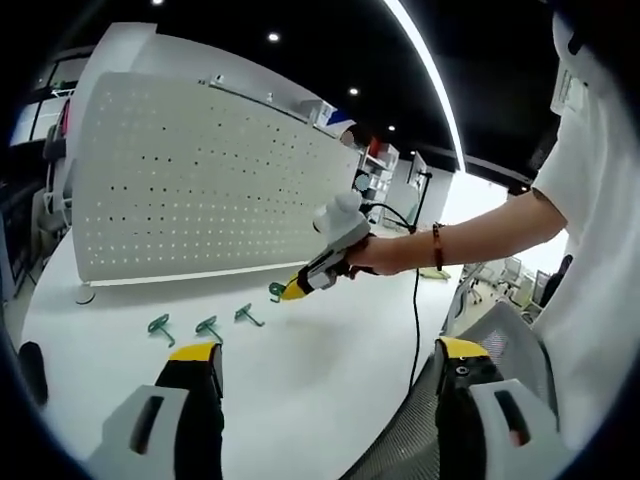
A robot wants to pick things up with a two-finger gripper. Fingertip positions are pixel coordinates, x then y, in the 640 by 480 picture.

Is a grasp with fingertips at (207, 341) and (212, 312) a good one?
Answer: Yes

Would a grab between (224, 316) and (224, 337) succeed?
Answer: No

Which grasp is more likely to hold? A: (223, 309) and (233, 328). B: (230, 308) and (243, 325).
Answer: B

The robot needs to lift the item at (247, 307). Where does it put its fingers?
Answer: [[234, 312], [255, 320]]

